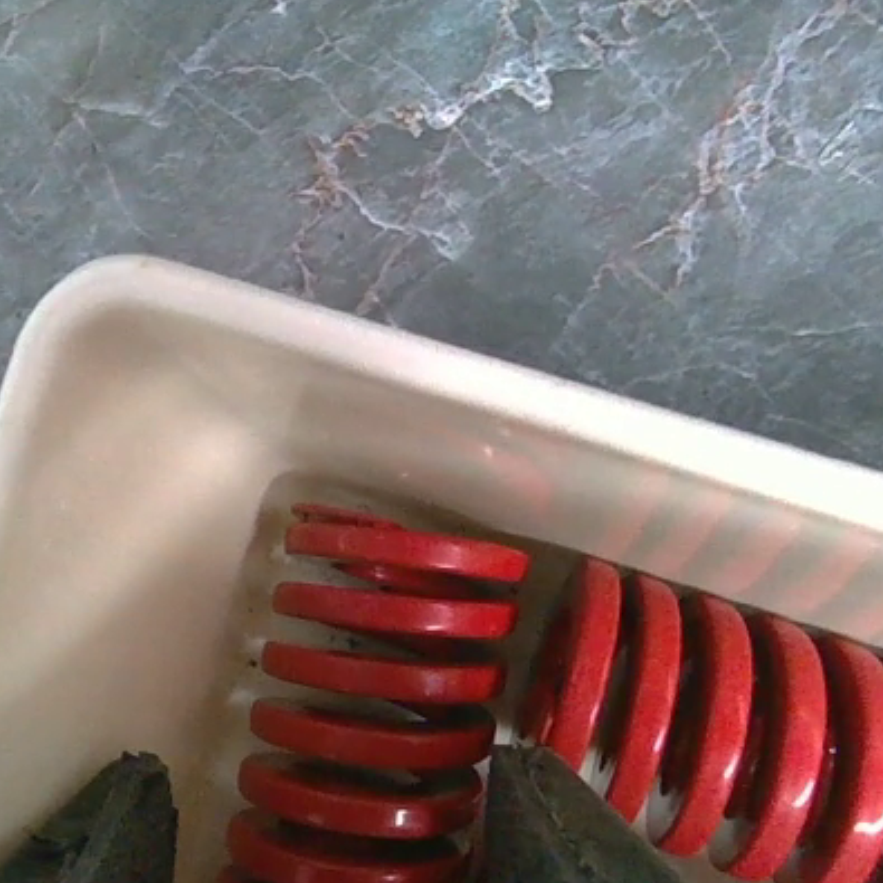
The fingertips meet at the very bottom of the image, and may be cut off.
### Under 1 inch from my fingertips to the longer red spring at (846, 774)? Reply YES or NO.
NO

